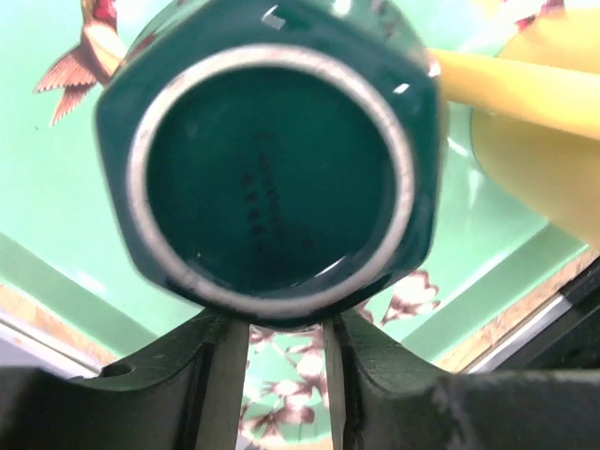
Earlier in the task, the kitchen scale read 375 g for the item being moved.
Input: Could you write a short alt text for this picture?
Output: A gripper holds a piece of glazed crockery with its base facing the camera, above a tray decorated with flowers.
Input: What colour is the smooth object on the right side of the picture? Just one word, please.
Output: Yellow
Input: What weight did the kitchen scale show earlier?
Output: 375 g
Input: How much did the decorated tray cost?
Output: Can't tell from the photo.
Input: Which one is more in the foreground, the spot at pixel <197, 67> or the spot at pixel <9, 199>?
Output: spot at pixel <197, 67>
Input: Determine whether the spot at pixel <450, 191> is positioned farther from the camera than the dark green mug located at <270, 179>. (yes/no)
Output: Yes
